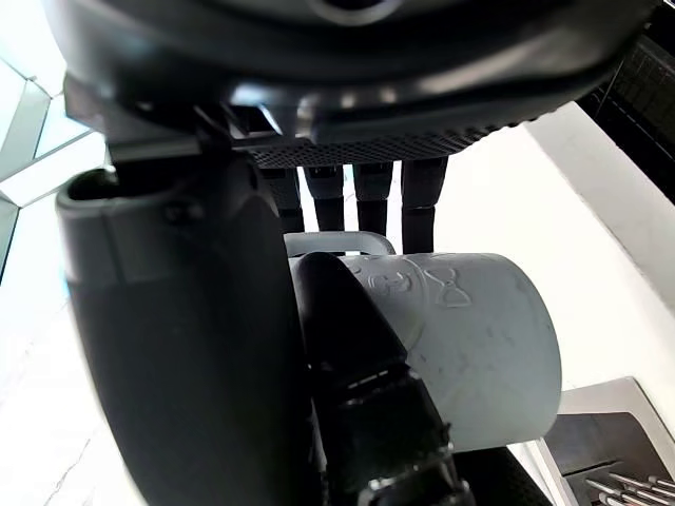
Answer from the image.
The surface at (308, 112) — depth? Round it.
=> Approx. 6 cm.
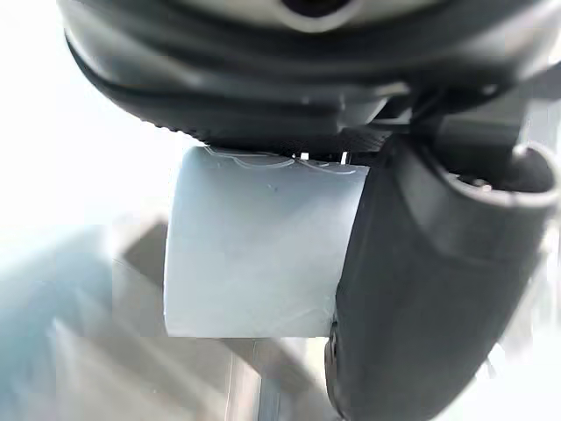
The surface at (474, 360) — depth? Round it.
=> Approx. 5 cm.
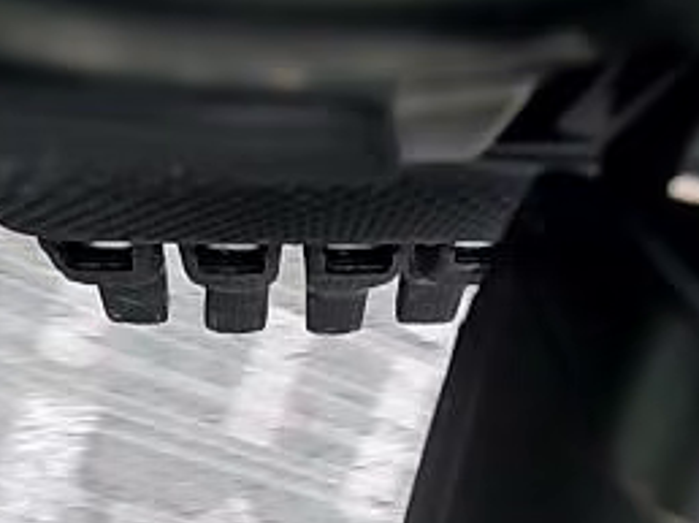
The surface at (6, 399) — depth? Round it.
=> Approx. 54 cm.
